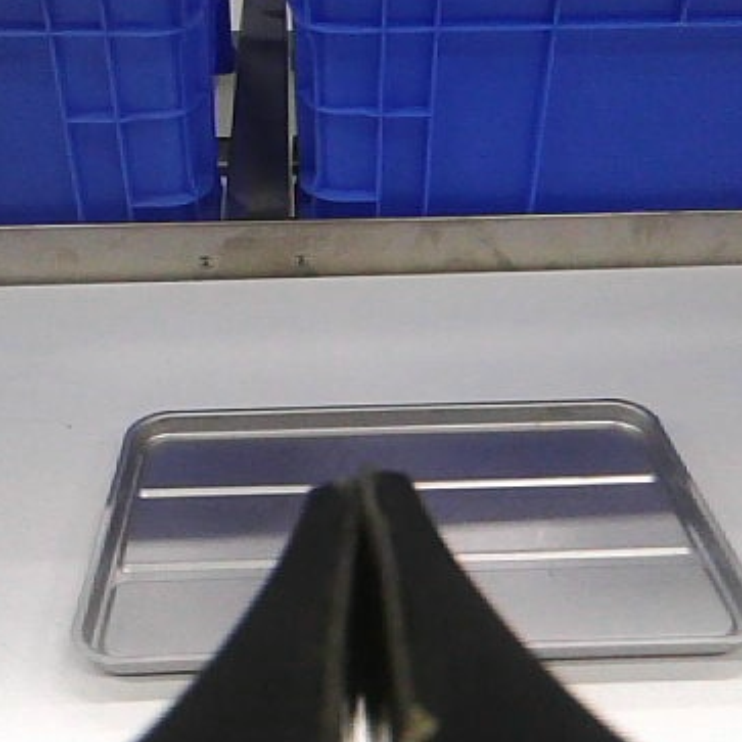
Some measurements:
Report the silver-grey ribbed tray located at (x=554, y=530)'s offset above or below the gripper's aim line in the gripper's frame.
6.3 inches down
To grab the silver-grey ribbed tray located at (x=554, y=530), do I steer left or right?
right
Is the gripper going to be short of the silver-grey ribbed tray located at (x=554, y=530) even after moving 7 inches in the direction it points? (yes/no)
yes
